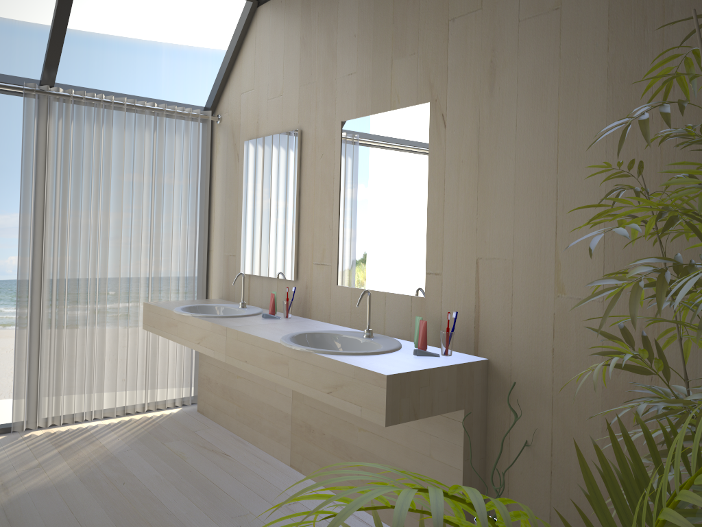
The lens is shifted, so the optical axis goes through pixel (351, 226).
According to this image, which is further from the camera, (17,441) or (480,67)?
(17,441)

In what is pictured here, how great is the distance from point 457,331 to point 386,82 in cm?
123

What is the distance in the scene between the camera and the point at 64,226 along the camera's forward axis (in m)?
3.75

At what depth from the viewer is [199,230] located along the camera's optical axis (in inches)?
170

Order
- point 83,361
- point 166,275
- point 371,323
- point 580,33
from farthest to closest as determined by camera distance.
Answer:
point 166,275 > point 83,361 > point 371,323 > point 580,33

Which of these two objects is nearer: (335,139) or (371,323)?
(371,323)

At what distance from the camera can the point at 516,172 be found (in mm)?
2309

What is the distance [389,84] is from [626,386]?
1683 mm

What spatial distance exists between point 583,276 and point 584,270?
2cm

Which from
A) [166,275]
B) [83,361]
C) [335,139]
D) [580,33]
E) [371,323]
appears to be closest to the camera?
[580,33]

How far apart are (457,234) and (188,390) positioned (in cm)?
258

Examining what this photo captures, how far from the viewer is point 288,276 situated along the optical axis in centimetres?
352

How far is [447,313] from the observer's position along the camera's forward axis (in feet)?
8.42

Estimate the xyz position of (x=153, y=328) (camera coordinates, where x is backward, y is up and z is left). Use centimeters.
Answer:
(-380, -63, 123)

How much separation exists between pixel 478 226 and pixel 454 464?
93cm

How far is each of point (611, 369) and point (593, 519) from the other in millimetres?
1029

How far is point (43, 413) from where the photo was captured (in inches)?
145

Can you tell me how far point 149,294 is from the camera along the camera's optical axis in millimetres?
4085

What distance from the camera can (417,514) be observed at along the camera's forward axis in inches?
97.7

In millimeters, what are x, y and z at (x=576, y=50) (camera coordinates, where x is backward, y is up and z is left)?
(-2126, 618, -789)

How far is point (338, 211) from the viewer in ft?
10.5

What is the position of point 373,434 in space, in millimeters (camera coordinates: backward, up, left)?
(-2715, -928, -100)
